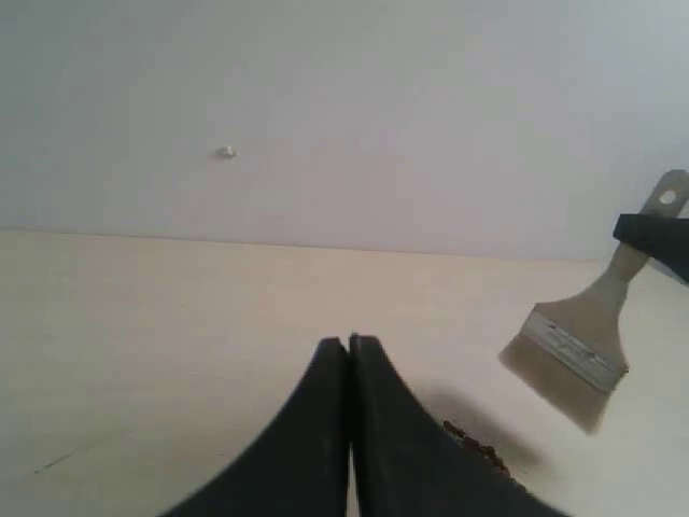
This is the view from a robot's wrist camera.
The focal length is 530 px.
the surface at column 218, row 446 range from camera = 394 mm
real distance the surface at column 84, row 365 to the surface at column 354, row 301 = 318 mm
farthest of the surface at column 84, row 365 and the surface at column 354, row 301 = the surface at column 354, row 301
